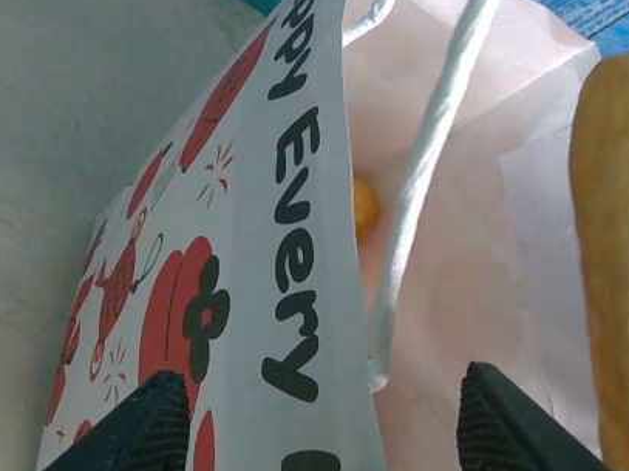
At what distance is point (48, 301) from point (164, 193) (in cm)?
15.3

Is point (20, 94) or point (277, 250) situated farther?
point (20, 94)

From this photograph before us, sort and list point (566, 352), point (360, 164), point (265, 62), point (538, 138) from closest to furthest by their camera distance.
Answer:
point (265, 62) → point (566, 352) → point (538, 138) → point (360, 164)

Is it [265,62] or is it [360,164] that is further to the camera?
[360,164]

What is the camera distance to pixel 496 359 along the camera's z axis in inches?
9.12

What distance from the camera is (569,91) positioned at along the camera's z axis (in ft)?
0.745

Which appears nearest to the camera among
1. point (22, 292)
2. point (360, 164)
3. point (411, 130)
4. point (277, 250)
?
point (277, 250)

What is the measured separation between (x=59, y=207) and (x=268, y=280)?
0.259 m

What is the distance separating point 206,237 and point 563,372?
0.132 meters

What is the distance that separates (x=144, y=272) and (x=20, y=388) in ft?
0.491

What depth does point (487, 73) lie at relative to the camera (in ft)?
0.759

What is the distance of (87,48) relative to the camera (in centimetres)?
39.8

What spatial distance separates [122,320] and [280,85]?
0.348 feet

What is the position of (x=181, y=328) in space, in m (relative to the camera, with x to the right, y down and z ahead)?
(-0.036, 0.025, 0.164)

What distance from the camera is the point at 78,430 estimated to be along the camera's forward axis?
0.220 m

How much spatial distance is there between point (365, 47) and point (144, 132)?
229 mm

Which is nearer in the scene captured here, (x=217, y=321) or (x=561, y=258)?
(x=217, y=321)

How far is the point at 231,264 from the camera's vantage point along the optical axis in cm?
14.9

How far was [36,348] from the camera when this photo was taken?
1.044ft

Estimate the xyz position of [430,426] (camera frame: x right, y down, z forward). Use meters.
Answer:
(0.048, 0.078, 0.253)

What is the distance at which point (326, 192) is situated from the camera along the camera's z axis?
0.120m

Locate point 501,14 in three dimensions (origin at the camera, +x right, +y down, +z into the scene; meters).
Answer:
(0.067, -0.079, 0.208)

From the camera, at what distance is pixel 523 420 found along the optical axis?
7.4cm
